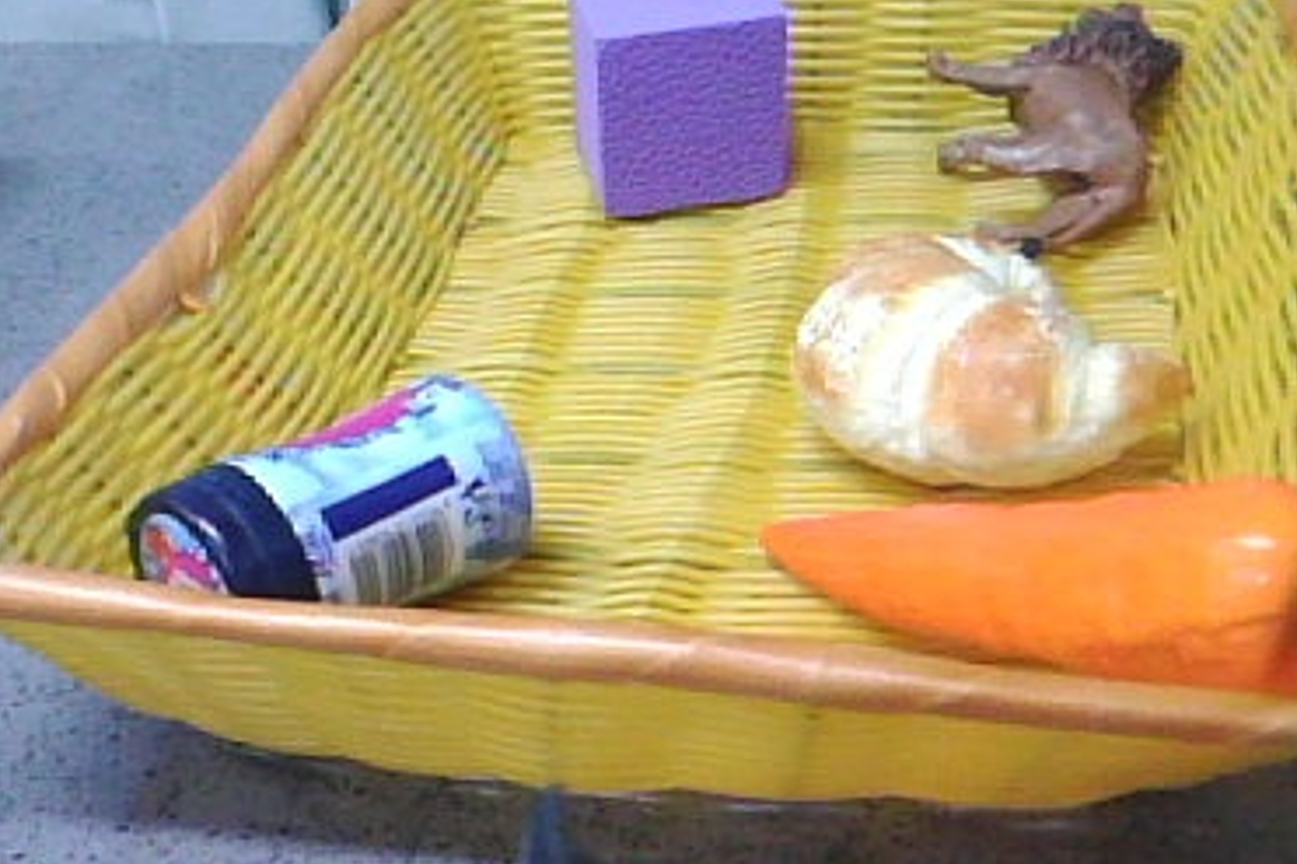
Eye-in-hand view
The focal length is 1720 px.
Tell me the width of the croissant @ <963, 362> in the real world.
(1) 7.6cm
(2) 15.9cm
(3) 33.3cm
(1)
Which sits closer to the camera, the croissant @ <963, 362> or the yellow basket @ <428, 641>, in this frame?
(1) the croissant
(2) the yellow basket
(2)
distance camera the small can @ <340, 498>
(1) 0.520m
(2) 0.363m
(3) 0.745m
(2)
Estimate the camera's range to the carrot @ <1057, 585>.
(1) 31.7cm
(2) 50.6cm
(1)
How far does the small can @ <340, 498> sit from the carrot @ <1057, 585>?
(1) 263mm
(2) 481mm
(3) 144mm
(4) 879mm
(3)
